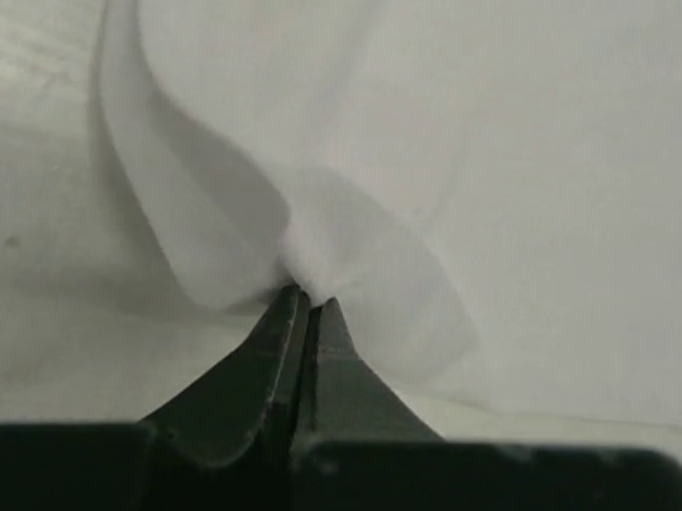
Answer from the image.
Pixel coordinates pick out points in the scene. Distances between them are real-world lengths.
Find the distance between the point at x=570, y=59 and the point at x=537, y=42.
Straight line: 1.9 centimetres.
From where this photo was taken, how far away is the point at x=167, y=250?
Roughly 19.7 centimetres.
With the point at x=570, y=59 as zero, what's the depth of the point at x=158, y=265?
Looks like -6.9 centimetres.
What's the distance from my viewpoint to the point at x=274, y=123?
20.3 centimetres or so.
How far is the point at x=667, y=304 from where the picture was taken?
Estimated at 32.0 centimetres.
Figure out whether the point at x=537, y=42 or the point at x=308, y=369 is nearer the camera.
The closer one is the point at x=308, y=369.
